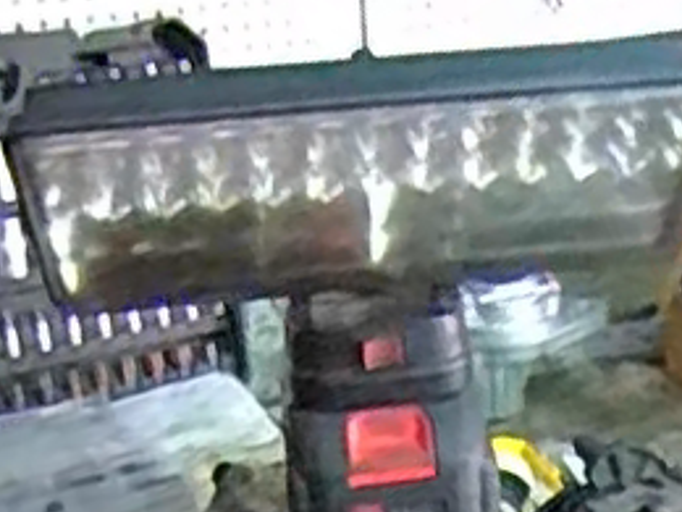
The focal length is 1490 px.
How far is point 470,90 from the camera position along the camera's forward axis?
454 millimetres

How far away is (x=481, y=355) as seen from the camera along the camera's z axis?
3.483 feet

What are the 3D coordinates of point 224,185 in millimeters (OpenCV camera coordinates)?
(-36, -22, 472)

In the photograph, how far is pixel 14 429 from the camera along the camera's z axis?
981 mm

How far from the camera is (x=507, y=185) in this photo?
494 mm

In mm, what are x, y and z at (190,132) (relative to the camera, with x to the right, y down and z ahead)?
(-44, -37, 449)

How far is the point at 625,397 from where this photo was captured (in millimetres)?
1129

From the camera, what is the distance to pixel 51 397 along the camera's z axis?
1.01 meters

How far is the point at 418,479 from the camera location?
526 mm

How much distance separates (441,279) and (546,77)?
110 mm

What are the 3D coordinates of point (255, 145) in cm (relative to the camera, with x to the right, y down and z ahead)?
(-2.6, -3.4, 45.8)

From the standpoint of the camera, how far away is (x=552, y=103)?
1.502ft

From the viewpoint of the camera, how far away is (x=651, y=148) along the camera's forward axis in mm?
483
